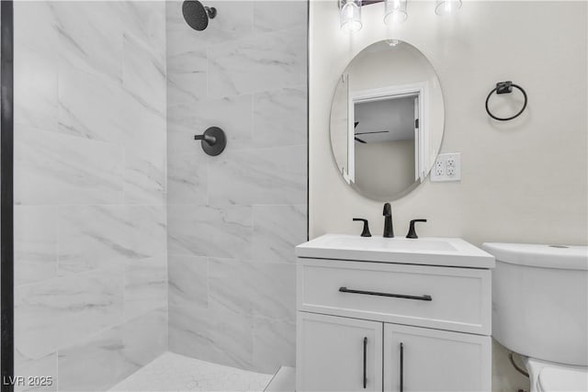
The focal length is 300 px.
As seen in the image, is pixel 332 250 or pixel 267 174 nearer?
pixel 332 250

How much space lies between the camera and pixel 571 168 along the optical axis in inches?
45.7

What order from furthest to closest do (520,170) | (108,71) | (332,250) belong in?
1. (108,71)
2. (520,170)
3. (332,250)

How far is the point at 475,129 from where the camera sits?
4.16ft

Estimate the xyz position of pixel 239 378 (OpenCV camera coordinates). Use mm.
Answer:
(-280, 938, 1525)

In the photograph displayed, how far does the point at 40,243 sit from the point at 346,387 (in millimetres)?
1259

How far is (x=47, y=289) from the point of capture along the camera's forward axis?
1177 millimetres

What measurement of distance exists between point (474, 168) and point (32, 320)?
1.87 m

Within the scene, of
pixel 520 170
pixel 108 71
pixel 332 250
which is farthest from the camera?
pixel 108 71

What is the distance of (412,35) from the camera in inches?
53.2

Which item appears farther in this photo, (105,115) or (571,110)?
(105,115)

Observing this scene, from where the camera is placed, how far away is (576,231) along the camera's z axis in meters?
1.15

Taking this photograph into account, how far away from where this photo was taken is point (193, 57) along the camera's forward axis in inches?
67.1

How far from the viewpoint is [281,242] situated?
1520 millimetres

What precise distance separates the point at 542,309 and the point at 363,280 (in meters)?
0.62

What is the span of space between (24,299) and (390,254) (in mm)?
1337

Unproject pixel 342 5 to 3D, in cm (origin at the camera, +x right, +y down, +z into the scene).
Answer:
(23, -90, 140)

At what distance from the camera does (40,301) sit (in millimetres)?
1155

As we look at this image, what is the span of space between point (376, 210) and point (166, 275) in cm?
126

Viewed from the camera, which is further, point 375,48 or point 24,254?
point 375,48

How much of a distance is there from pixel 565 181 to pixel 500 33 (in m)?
0.66

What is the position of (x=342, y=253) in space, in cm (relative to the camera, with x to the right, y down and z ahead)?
(16, 20, 101)

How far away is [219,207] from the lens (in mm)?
1637
